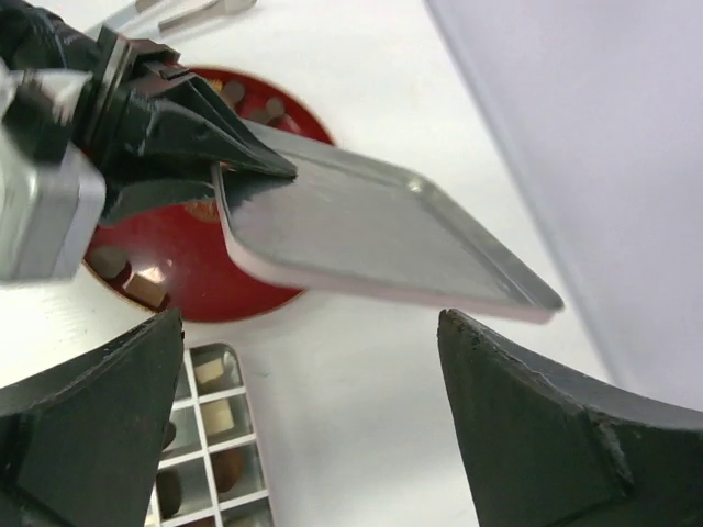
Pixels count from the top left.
Is the separation between the point at [31, 309] and the camera under 20 cm?
no
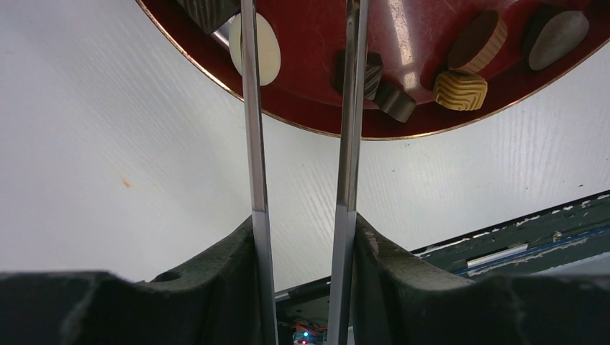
Is the separation between the point at [278, 193] and the camera under 44 cm?
yes
